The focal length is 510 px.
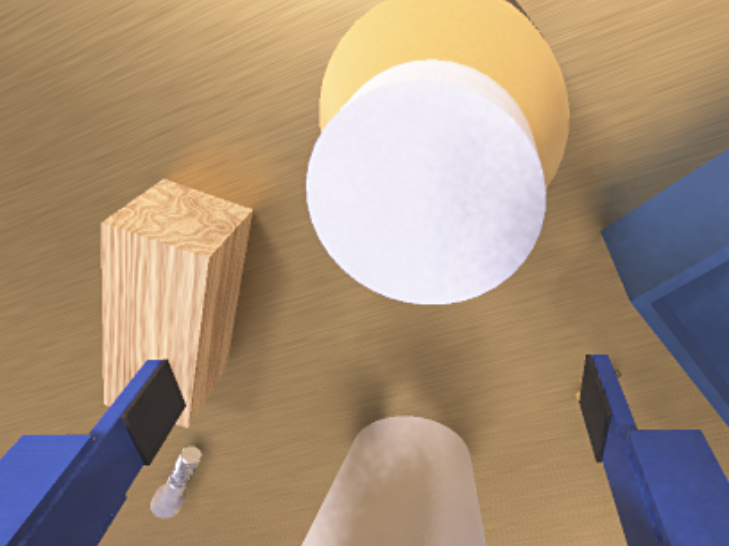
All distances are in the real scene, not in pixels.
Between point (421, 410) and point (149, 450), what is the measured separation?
0.136 meters

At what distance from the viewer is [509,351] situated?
20.9 cm

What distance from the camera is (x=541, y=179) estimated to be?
0.059m

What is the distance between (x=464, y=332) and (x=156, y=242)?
0.116m

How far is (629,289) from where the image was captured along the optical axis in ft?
0.459

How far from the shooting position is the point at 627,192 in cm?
16.5

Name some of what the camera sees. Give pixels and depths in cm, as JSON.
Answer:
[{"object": "cup", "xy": [400, 503], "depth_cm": 19.2}, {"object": "bolt", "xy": [172, 493], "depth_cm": 28.2}, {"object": "block", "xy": [171, 289], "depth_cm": 17.8}, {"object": "bottle", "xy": [437, 142], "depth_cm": 6.0}]

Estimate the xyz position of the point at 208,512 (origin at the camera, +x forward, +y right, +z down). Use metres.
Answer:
(0.310, -0.087, 0.139)

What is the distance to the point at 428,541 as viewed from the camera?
178 mm

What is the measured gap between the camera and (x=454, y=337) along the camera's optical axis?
0.692 ft

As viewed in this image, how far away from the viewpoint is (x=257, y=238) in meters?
0.205

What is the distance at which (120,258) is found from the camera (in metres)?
0.175

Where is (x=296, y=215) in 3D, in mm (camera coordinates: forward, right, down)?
(196, -24, -21)
